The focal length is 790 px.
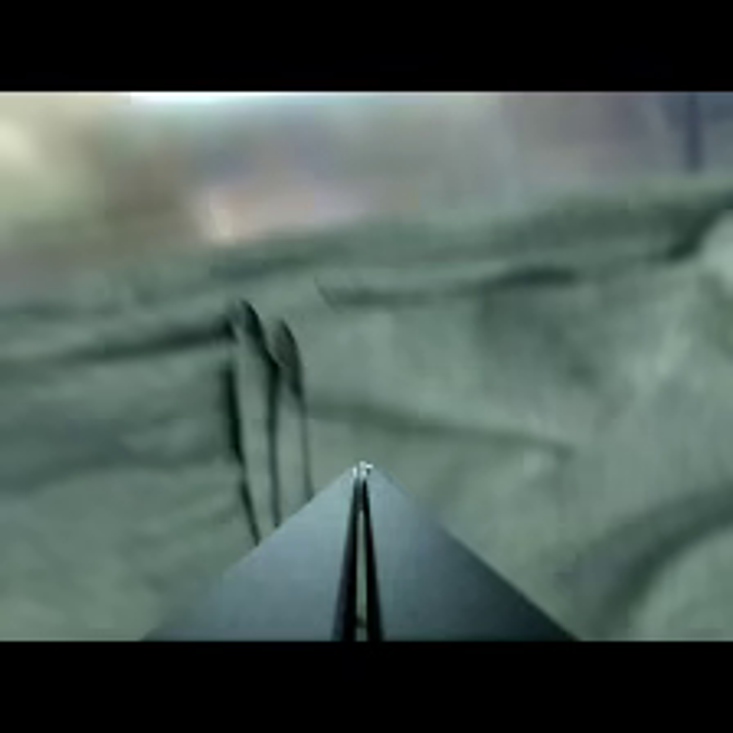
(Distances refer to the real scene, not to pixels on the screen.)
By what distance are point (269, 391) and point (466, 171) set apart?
5.56 inches

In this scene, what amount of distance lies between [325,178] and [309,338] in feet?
0.241

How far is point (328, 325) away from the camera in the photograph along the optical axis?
36.2 cm

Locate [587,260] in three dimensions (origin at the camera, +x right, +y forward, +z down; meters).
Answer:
(0.125, 0.399, -0.060)

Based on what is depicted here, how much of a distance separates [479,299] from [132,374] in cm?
16.7

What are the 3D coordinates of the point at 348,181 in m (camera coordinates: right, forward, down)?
(0.003, 0.361, -0.091)

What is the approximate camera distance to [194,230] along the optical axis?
342 mm

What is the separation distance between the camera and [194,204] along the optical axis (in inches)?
13.48

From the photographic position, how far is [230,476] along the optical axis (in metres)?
0.350

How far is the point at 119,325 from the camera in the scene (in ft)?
1.097

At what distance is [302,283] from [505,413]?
0.120 m

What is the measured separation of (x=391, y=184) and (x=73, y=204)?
0.142 meters

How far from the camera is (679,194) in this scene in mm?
410

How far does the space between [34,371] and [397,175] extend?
7.24 inches

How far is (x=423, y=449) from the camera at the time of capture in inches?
14.86

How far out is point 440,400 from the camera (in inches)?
14.93

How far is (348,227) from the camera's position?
1.190 ft

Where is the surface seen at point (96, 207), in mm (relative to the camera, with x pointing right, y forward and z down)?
(-103, 332, -72)
